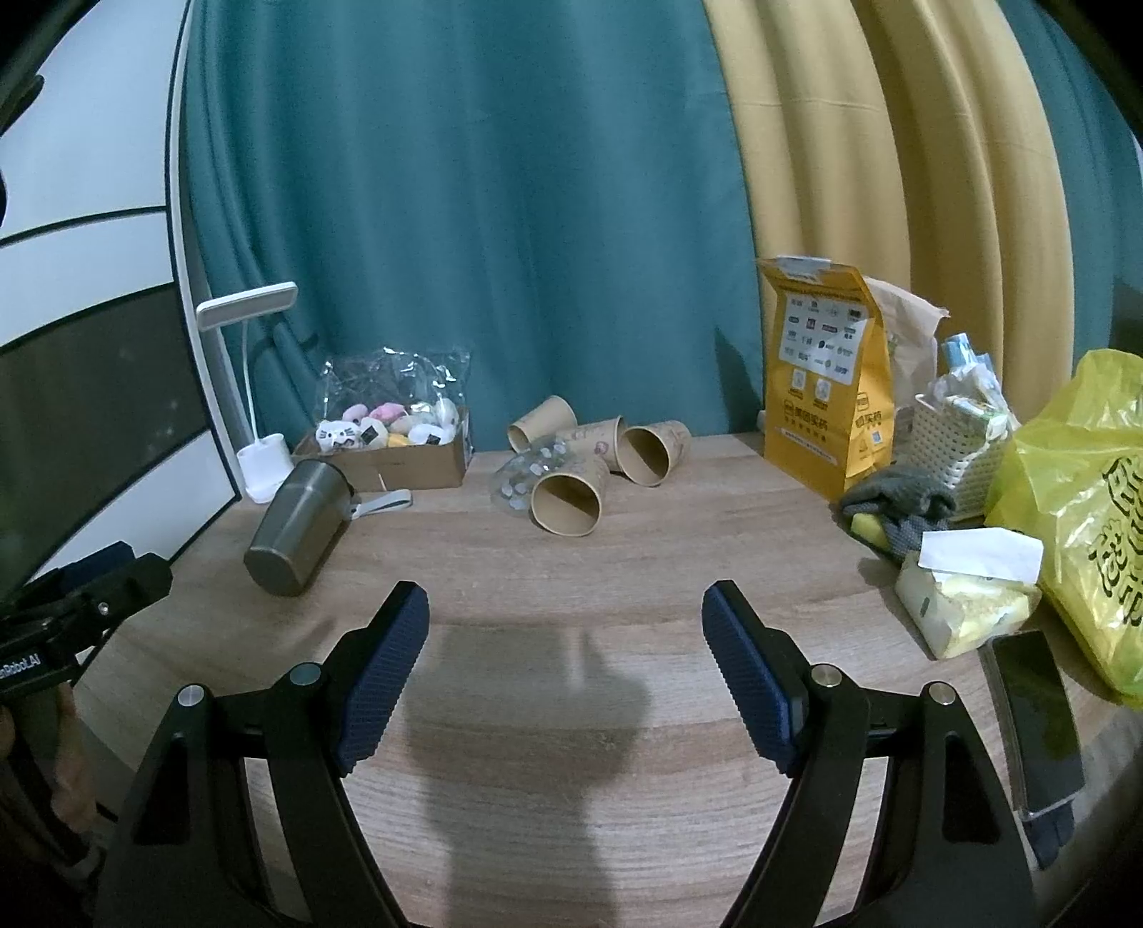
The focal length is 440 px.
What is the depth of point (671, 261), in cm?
52.9
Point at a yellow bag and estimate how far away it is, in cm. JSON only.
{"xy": [827, 355], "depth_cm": 39.5}
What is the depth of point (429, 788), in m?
0.214
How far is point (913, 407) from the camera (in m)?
0.397
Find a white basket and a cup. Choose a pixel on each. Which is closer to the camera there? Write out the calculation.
White basket: at (930, 449), depth ~ 36.2 cm
Cup: at (553, 414), depth ~ 63.2 cm
Comparison: 36.2 < 63.2
Closer to the camera: white basket
